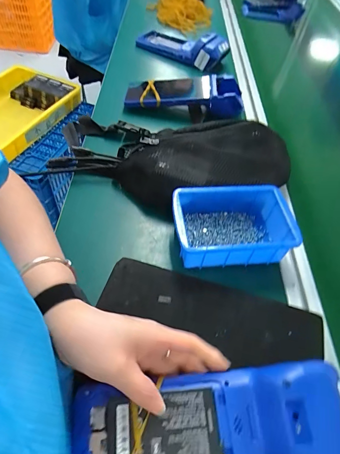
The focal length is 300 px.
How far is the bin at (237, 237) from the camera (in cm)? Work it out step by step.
Edges: (175, 230), (297, 223)
Real size ≈ 16.0 cm
Size in pixels = √((297 − 175)² + (230 − 223)²) = 122 px
Distance from the camera = focal length × real size ÷ size in pixels = 300 × 16.0 ÷ 122 = 39.3 cm
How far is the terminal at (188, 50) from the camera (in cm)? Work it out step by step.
Edges: (136, 46), (229, 49)
Real size ≈ 22.4 cm
Size in pixels = √((229 − 136)² + (49 − 46)²) = 93 px
Distance from the camera = focal length × real size ÷ size in pixels = 300 × 22.4 ÷ 93 = 72.3 cm
